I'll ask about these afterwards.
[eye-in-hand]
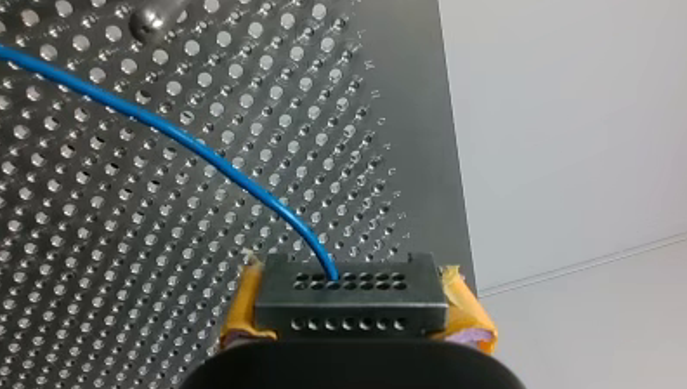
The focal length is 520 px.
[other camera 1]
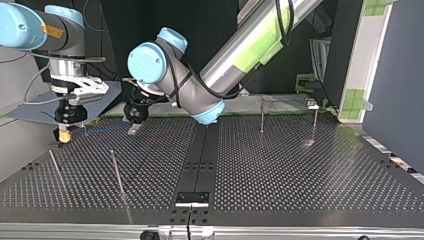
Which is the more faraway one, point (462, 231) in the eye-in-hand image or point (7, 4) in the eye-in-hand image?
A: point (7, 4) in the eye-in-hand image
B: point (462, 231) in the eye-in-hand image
B

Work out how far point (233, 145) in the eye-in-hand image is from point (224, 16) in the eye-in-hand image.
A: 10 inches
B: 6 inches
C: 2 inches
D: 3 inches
D

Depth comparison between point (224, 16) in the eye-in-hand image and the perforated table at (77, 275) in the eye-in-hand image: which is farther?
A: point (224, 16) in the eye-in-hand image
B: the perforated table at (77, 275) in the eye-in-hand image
B

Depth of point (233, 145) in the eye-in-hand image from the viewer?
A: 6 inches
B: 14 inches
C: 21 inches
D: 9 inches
B

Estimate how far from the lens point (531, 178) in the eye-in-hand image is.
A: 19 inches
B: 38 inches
B

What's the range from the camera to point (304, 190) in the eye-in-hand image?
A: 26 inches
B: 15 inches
B

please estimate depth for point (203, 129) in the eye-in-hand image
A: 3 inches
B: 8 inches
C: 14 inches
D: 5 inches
C

